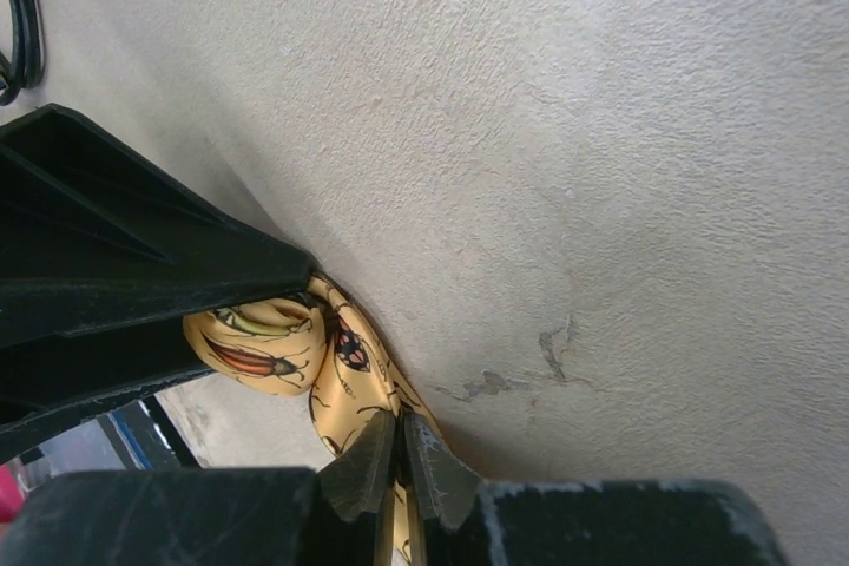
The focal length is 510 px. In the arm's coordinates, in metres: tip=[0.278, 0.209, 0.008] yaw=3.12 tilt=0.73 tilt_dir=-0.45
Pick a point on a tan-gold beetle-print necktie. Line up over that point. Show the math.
Tan-gold beetle-print necktie: at (295, 344)
Going straight down, the gripper lands at: (417, 403)
Error right in the image ≈ -0.029 m
Error up in the image ≈ 0.017 m
Image right, in the arm's axes = (cos(yaw), sin(yaw)) = (cos(3.12), sin(3.12)) = (-1.000, 0.022)
Image up, in the arm's axes = (-sin(yaw), cos(yaw)) = (-0.022, -1.000)
Move = error right × image right + error up × image up = -0.029 × (-1.000, 0.022) + 0.017 × (-0.022, -1.000) = (0.029, -0.018) m
Target = tip + move = (0.278, 0.209) + (0.029, -0.018) = (0.307, 0.191) m
Length of the move = √(0.029² + (-0.018)²) = 0.034 m
Lined up already (within 0.02 m)? 0.034 ≥ 0.02, so no
